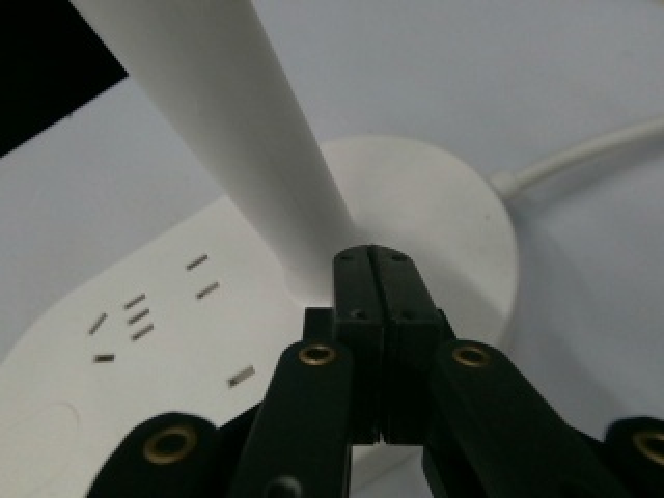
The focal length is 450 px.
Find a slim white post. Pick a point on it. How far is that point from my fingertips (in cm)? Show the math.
Where the fingertips would meet: at (358, 275), depth ~ 11.2 cm
Slim white post: at (189, 46), depth ~ 6.4 cm
Forward = object depth - fingertip depth = 6.4 - 11.2 = -4.8 cm
Right of the fingertips ~ -2.8 cm
Down from the fingertips ~ -3.5 cm
Total distance = sqrt(forward**2 + right**2 + down**2) = sqrt((-4.8)**2 + (-2.8)**2 + (-3.5)**2) = 6.6 cm
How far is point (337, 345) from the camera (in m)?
0.07
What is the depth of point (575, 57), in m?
0.19
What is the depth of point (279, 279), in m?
0.14
